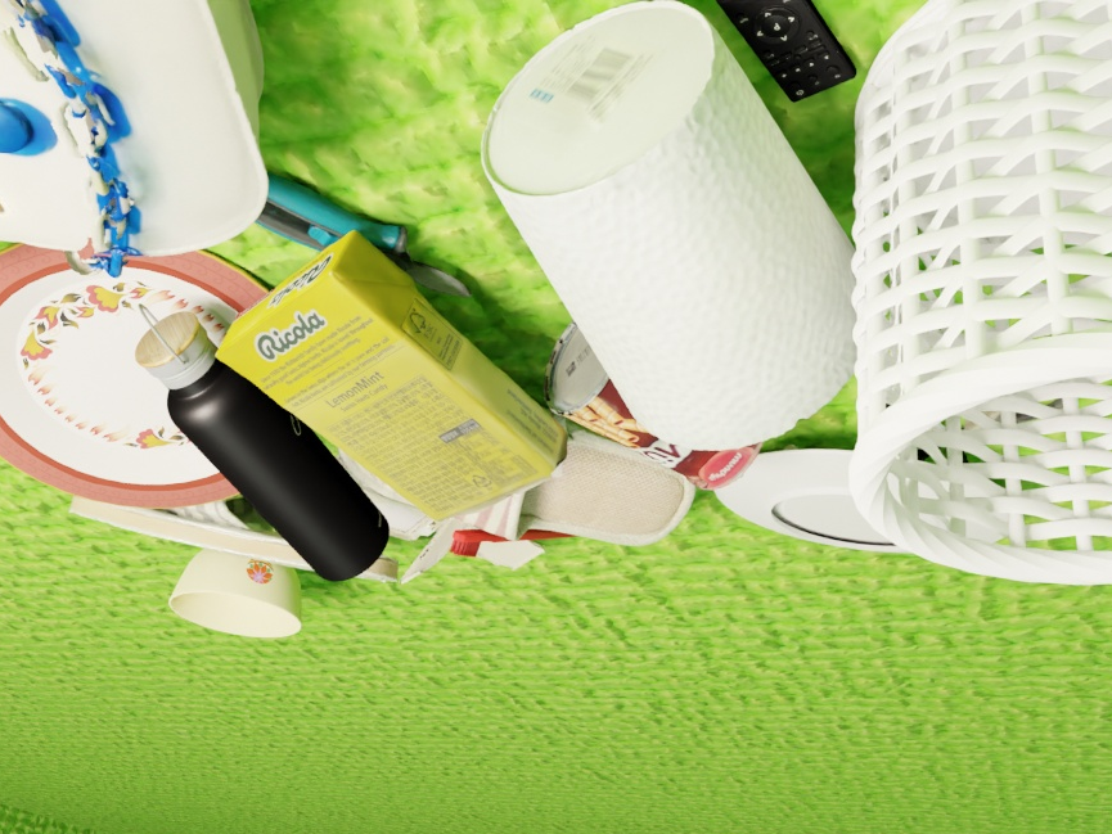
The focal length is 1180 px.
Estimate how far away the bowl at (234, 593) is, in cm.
107.2
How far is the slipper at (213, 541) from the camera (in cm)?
95.0
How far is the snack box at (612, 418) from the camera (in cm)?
70.4
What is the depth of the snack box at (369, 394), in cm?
68.1
